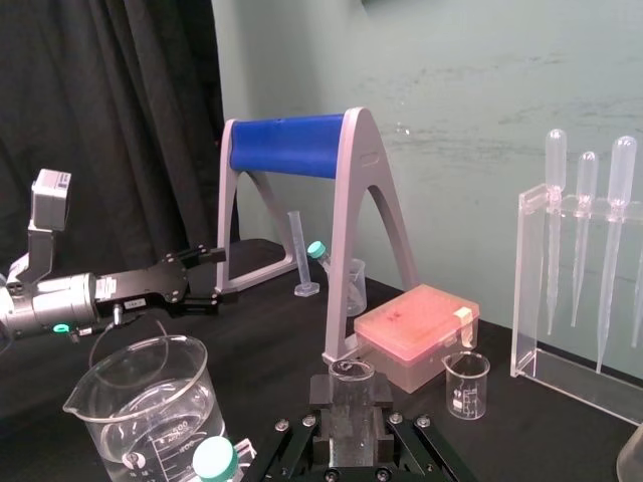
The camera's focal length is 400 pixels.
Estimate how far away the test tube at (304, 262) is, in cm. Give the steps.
True size ≈ 11.6 cm
Opposite edges: (301, 223), (307, 295)
Apparent size = sqrt((307 - 301)^2 + (295 - 223)^2) = 72 px
Depth = focal length * true size / apparent size = 400 * 11.6 / 72 = 64.4 cm
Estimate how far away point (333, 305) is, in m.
0.437
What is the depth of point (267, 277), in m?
0.696
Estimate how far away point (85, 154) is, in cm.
109.8
